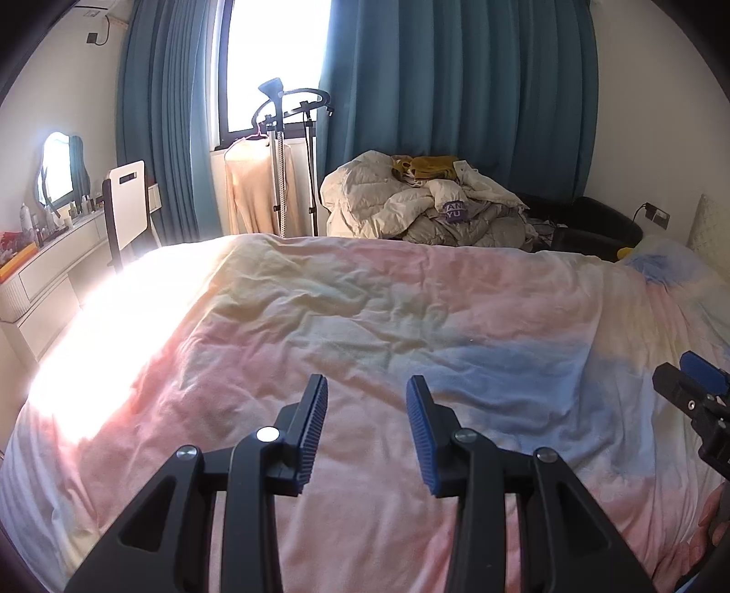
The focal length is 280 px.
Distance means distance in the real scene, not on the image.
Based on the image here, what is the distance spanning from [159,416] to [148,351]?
123mm

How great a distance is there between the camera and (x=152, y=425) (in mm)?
217

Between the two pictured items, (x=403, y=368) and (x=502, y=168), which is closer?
(x=403, y=368)

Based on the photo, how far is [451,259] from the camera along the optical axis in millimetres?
524

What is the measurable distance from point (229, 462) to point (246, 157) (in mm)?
1281

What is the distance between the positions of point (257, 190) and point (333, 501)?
129.1cm

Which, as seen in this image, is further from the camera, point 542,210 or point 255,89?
point 542,210

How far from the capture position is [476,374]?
0.326 m

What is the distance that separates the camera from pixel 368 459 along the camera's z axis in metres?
0.233

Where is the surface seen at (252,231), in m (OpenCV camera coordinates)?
(-0.526, -0.375, 1.205)

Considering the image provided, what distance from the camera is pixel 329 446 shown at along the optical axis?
0.243m

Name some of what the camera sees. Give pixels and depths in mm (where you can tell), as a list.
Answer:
- pastel bedspread [365,310]: 417 mm
- garment steamer stand [278,150]: 1046 mm
- chair [126,200]
- white dressing table [50,255]

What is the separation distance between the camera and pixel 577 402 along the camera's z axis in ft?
0.884

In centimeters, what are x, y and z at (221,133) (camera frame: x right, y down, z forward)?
(-85.4, -106.9, 127.4)

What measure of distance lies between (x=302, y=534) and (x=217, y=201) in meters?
1.665

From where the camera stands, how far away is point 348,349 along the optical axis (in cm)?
35.3

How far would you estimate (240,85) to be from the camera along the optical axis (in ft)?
3.650

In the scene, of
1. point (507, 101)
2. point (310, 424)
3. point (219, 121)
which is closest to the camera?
point (310, 424)
